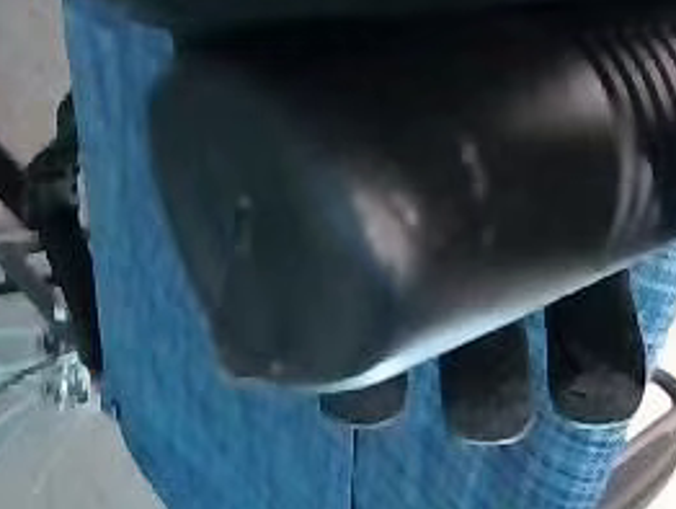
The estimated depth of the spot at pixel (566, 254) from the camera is 8 cm.
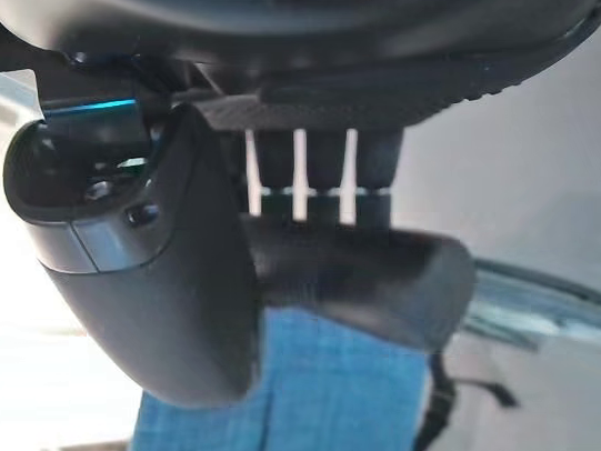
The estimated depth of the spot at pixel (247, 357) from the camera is 9 cm.
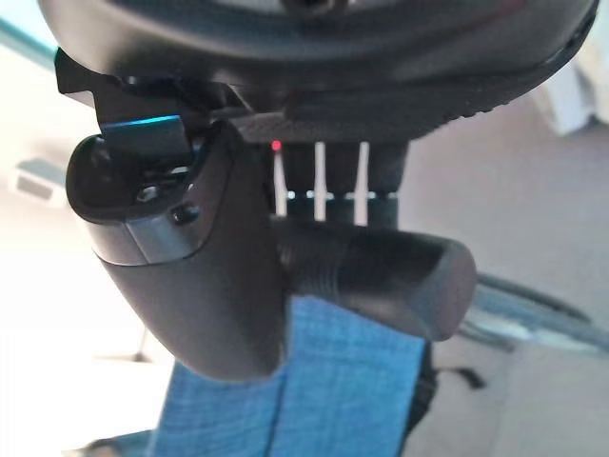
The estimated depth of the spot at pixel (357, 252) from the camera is 10 cm.
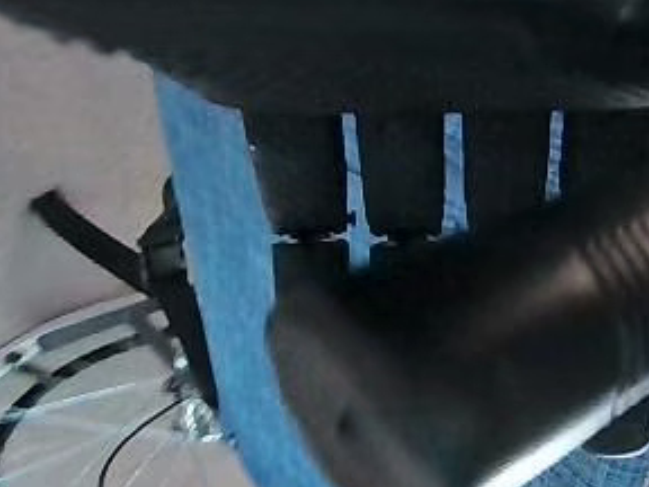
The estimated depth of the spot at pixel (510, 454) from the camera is 8 cm.
